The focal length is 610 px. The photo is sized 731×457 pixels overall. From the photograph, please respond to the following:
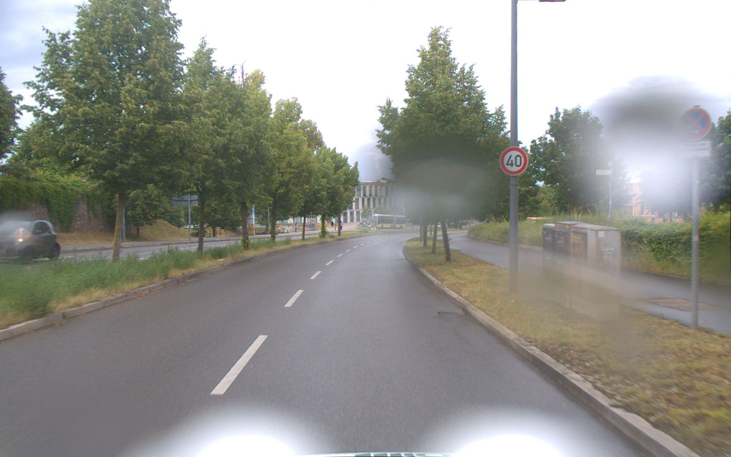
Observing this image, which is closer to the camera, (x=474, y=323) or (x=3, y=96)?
(x=474, y=323)

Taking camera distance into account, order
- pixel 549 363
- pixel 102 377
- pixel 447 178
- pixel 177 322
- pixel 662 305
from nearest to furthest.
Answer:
pixel 102 377, pixel 549 363, pixel 177 322, pixel 662 305, pixel 447 178

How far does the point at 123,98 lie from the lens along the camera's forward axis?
14403 millimetres

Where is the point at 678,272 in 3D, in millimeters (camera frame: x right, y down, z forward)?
(7953, 1178, 15940)

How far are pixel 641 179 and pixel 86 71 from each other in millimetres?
56566

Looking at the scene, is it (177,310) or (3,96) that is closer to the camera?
(177,310)

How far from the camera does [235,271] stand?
19.7 meters

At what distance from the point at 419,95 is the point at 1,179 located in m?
24.4

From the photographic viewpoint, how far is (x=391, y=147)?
21725mm

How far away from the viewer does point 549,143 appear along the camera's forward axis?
42439mm

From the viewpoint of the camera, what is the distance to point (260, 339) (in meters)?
8.21

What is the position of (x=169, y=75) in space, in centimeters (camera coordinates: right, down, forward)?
(-478, -339, 1459)

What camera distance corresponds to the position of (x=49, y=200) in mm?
38327

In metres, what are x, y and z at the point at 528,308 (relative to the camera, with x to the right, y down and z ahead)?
(2.76, 1.41, 10.84)

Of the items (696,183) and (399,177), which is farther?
(696,183)

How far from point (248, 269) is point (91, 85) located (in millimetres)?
8113

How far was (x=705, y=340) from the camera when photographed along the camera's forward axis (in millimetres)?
7308

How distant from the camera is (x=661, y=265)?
16.7 m

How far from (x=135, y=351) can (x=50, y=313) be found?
2.65m

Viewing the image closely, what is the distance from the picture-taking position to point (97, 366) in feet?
21.7

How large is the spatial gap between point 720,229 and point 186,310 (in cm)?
1166

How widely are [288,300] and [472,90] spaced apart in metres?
12.9

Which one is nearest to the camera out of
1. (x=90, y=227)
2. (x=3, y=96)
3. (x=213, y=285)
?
(x=213, y=285)
